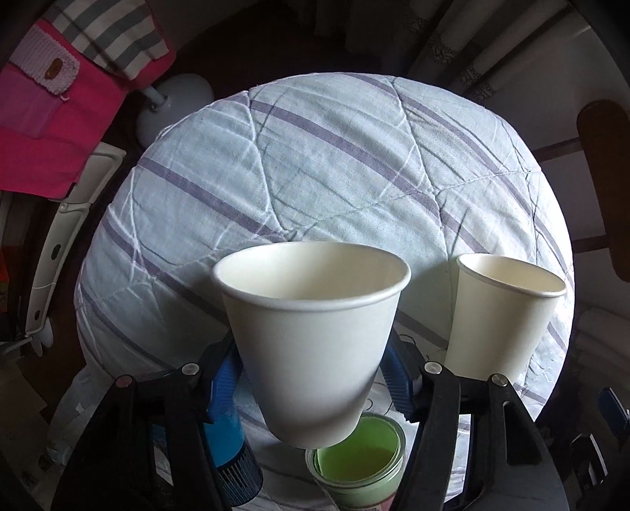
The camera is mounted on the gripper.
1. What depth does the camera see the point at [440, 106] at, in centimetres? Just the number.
12.7
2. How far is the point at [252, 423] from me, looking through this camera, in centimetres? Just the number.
15.1
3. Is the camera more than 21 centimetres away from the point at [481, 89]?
Yes
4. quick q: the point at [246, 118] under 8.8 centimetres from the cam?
No
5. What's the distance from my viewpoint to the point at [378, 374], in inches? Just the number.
5.7
